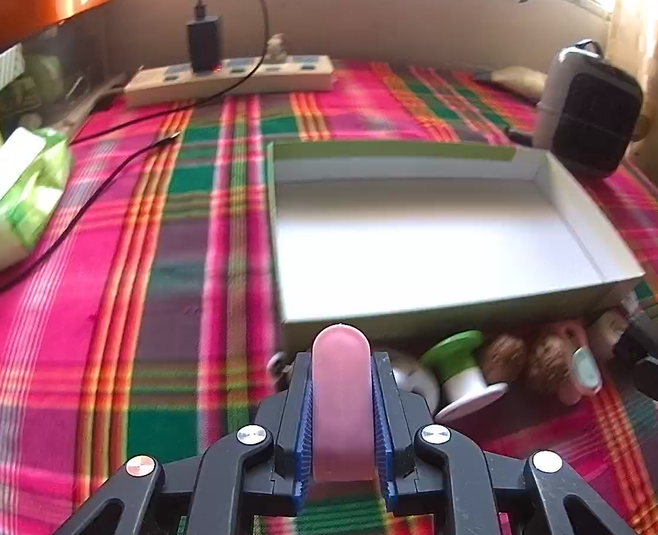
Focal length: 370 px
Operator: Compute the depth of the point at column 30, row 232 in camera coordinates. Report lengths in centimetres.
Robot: About 19.5 cm from the camera.
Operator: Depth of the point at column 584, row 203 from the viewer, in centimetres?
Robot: Close to 23.6 cm.
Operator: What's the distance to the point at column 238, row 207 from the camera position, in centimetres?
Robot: The camera is 24.8 cm from the point at column 238, row 207.
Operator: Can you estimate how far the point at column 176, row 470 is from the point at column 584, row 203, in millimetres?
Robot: Estimated: 306 mm.
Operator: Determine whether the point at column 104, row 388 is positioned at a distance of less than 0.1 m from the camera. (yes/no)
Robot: No.
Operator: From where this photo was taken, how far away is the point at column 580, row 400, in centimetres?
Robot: Looks like 16.2 cm.
